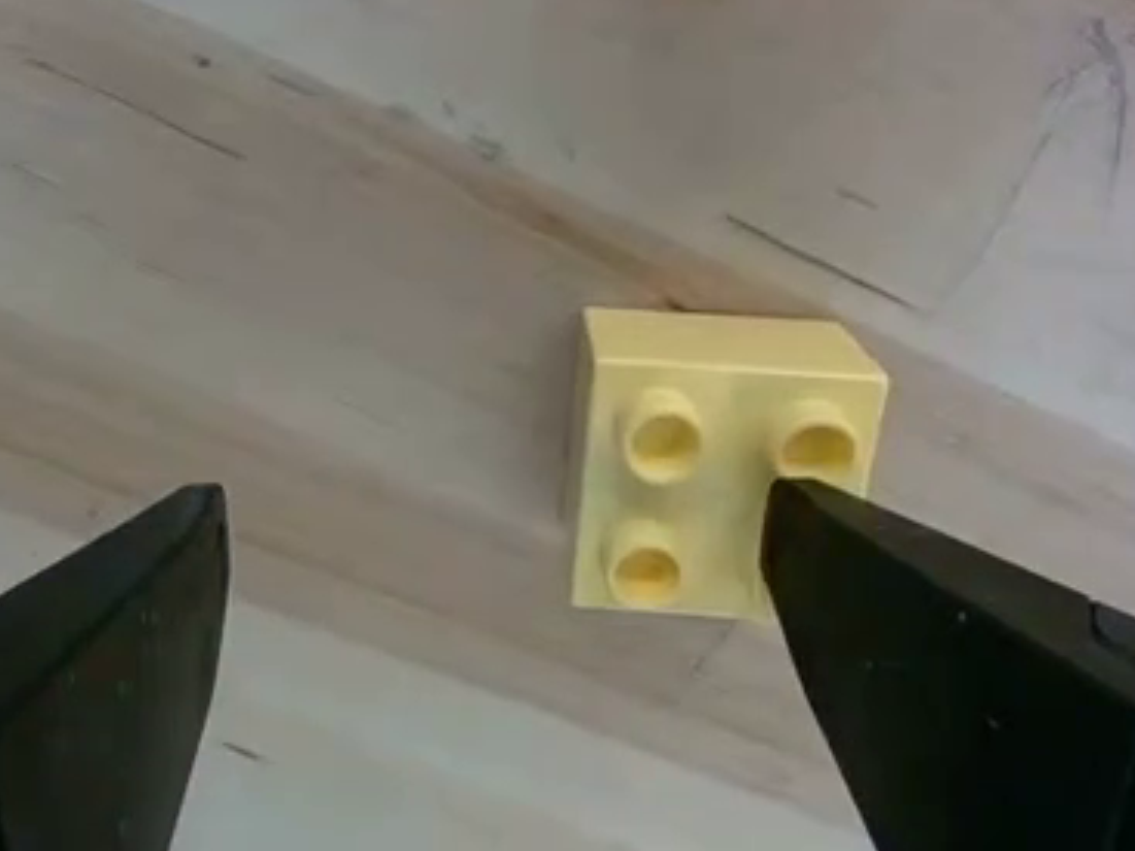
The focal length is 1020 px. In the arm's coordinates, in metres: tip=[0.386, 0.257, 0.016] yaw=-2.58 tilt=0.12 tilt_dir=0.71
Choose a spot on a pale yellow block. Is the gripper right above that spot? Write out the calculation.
Pale yellow block: pixel (719, 462)
Where the gripper would land: (532, 449)
Offset right in the image ≈ 0.020 m
Offset up in the image ≈ 0.007 m
Image right, in the arm's axes = (cos(yaw), sin(yaw)) = (cos(-2.58), sin(-2.58)) = (-0.846, -0.533)
Image up, in the arm's axes = (-sin(yaw), cos(yaw)) = (0.533, -0.846)
Move = offset right * image right + offset up * image up = 0.020 * (-0.846, -0.533) + 0.007 * (0.533, -0.846) = (-0.013, -0.017) m
New position = tip + move = (0.386, 0.257) + (-0.013, -0.017) = (0.373, 0.240) m
Length of the move = sqrt((-0.013)^2 + (-0.017)^2) = 0.021 m
Lined up (within 0.02 m)? 0.021 >= 0.02, so no
